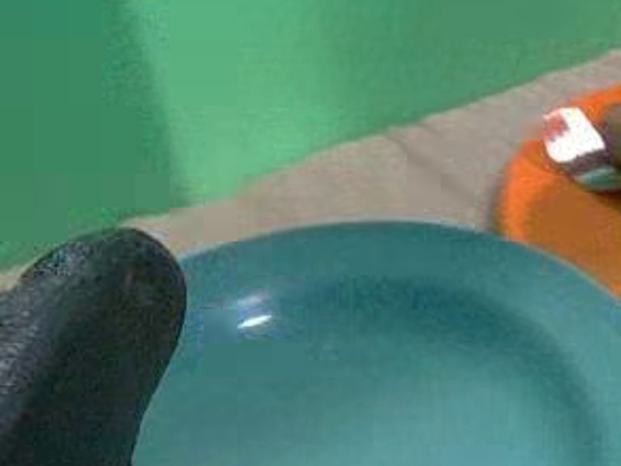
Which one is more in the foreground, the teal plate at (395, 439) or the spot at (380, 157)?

Should be the teal plate at (395, 439).

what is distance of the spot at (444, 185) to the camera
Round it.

The camera is 47 cm from the spot at (444, 185).

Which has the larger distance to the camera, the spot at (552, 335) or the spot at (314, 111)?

The spot at (314, 111), it's more distant.

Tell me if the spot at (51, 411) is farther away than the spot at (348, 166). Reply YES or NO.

NO

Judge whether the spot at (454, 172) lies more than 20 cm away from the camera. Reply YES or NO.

YES

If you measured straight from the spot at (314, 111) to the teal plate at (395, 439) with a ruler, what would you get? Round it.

25 cm

